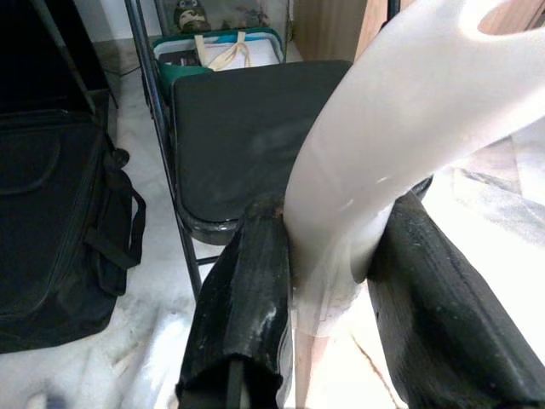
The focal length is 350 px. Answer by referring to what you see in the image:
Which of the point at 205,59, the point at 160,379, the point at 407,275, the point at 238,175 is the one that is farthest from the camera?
the point at 205,59

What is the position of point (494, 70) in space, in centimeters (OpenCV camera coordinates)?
(4.3, -2.5, 6.7)

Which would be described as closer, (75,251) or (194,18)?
(75,251)

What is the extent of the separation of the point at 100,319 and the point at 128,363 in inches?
4.36

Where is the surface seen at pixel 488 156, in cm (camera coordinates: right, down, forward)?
(67.9, -13.3, 109.5)

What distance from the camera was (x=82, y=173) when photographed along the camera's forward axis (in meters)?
0.723

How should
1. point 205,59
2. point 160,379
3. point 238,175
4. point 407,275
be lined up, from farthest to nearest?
point 205,59, point 160,379, point 238,175, point 407,275

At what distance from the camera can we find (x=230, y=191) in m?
0.479

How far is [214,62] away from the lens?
37.10 inches

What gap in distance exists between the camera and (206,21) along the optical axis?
1194 mm

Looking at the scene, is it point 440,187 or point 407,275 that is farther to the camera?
point 440,187

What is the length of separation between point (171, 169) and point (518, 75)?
0.518 meters

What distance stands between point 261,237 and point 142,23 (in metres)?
0.541

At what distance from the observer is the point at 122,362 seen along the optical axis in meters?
0.729

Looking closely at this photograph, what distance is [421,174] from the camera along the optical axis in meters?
0.062

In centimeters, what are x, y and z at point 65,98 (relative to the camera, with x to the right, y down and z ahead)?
(-53.1, -25.4, 87.7)

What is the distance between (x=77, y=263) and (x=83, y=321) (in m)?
0.142

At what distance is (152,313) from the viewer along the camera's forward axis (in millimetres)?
794

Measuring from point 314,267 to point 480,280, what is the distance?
0.103 ft

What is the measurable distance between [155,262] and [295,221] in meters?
0.868

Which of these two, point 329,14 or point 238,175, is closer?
point 238,175

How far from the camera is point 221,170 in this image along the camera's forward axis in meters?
0.502

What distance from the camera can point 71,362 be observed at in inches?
28.67
